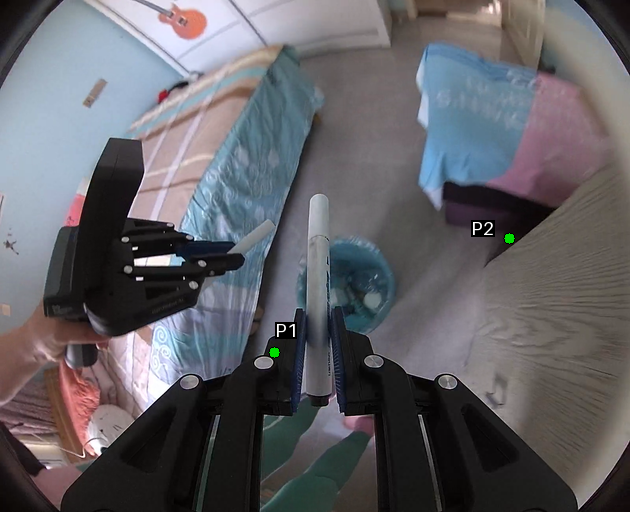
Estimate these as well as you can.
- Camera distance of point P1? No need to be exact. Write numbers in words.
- Nine centimetres
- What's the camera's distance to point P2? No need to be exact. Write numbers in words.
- Sixty-four centimetres
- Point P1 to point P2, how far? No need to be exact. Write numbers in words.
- Eighty-eight centimetres
